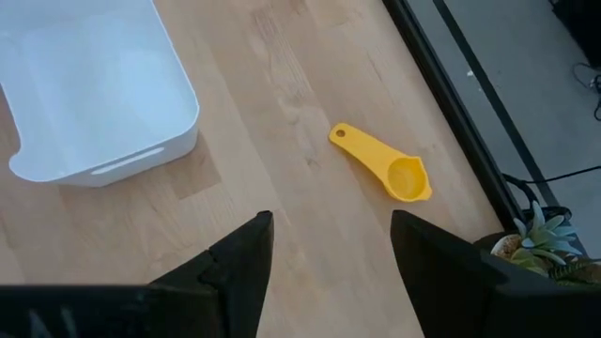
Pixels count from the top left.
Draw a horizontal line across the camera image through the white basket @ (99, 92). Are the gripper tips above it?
No.
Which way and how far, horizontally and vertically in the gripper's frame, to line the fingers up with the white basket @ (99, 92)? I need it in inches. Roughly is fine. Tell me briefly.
Move 9 inches left and 1 inch up.
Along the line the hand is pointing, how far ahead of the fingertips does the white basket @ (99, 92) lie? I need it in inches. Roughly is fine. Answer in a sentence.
The white basket @ (99, 92) lies ahead of the gripper tips, along the gripper axis, by 9 inches.
